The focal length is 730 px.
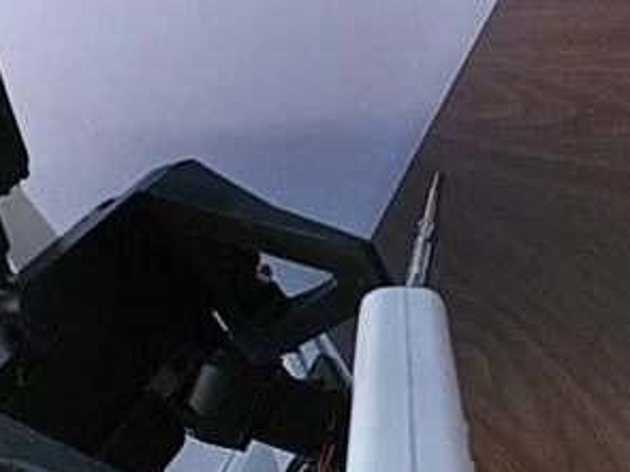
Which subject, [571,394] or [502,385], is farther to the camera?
[502,385]

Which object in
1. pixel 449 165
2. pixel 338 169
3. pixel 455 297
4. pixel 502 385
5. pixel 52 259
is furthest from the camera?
pixel 338 169

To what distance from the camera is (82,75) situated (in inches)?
27.61

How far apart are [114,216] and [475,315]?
0.341 metres

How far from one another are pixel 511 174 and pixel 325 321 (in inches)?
14.66

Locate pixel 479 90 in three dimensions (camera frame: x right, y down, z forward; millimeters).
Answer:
(151, -134, 648)

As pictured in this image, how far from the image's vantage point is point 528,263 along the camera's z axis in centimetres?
45.8

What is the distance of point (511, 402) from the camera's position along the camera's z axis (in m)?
0.411

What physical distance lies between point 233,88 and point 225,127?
0.132 feet

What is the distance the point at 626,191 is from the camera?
392 millimetres

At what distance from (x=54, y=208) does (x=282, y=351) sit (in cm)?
57.5

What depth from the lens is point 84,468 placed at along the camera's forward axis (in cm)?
12.8

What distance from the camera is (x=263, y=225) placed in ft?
0.604

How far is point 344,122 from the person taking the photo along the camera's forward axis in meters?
0.761

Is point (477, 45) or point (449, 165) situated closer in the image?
point (449, 165)

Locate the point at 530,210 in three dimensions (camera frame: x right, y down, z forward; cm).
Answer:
(14.7, -1.7, 48.1)

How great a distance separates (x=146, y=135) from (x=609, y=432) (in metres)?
0.548

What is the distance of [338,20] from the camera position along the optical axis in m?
0.737

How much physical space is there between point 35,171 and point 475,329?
18.84 inches

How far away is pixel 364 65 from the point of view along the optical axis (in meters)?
0.752

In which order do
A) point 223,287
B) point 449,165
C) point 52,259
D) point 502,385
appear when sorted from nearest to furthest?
point 52,259 < point 223,287 < point 502,385 < point 449,165

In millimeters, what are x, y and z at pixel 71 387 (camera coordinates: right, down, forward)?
(-69, 42, 195)

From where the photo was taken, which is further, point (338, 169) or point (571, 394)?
point (338, 169)
